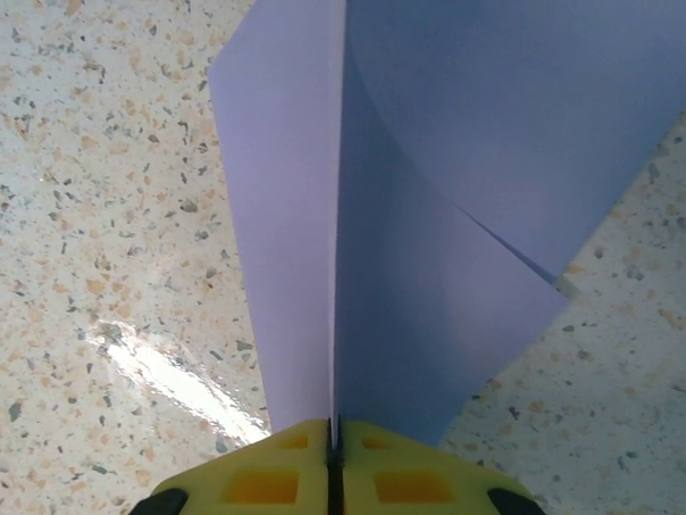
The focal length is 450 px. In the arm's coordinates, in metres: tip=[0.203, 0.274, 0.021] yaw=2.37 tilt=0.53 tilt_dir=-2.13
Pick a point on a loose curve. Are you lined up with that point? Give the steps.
Loose curve: at (441, 171)
Going straight down, the gripper lands at: (342, 425)
Gap right in the picture ≈ 0.025 m
Gap up in the picture ≈ 0.060 m
Picture right, in the arm's axes = (cos(yaw), sin(yaw)) = (cos(2.37), sin(2.37)) = (-0.717, 0.697)
Picture up, in the arm's axes = (-sin(yaw), cos(yaw)) = (-0.697, -0.717)
Move = gap right * picture right + gap up * picture up = 0.025 * (-0.717, 0.697) + 0.060 * (-0.697, -0.717) = (-0.060, -0.026) m
Goal = tip + move = (0.203, 0.274) + (-0.060, -0.026) = (0.143, 0.248) m
Length of the move = sqrt((-0.060)^2 + (-0.026)^2) = 0.065 m
Lined up (within 0.02 m)? 0.065 >= 0.02, so no
